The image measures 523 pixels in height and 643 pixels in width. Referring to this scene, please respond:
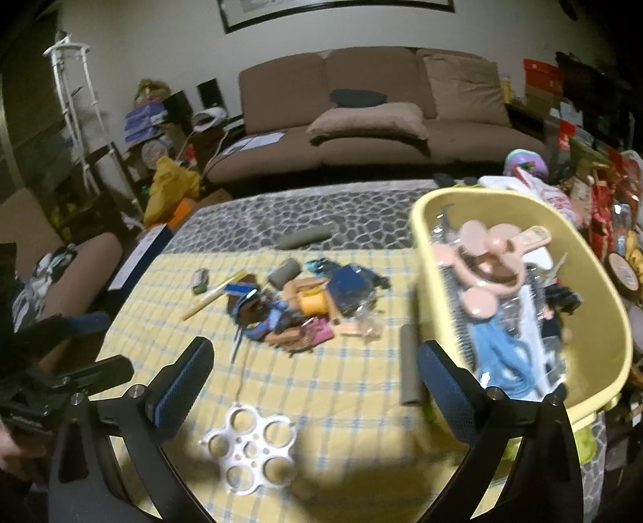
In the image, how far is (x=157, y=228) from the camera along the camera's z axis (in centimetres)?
99.5

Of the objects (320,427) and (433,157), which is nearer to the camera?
(320,427)

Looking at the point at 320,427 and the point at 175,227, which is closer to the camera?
the point at 320,427

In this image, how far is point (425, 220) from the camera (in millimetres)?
229

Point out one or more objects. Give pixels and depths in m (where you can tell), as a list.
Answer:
- white plastic ring holder (251,446)
- grey roll (410,365): 0.240 m
- pink fan (488,265): 0.192 m
- yellow basket (603,305)

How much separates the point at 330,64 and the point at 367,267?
4.911 feet

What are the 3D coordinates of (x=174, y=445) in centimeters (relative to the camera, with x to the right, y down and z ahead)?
(-17.9, 22.5, 21.5)

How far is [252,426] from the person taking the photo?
23.3 cm

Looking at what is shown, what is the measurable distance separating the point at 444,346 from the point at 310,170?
1.05 metres

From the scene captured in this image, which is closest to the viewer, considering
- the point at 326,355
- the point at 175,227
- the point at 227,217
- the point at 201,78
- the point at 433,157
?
the point at 326,355

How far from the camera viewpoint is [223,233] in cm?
55.7

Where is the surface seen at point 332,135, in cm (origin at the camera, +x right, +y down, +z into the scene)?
(6.9, -56.5, 96.2)

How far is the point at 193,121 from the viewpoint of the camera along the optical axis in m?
1.08

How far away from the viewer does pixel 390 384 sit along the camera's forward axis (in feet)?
0.82

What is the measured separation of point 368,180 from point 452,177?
401 mm

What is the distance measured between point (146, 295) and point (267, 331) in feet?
1.09

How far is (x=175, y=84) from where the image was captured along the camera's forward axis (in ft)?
4.38

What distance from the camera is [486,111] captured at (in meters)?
1.01
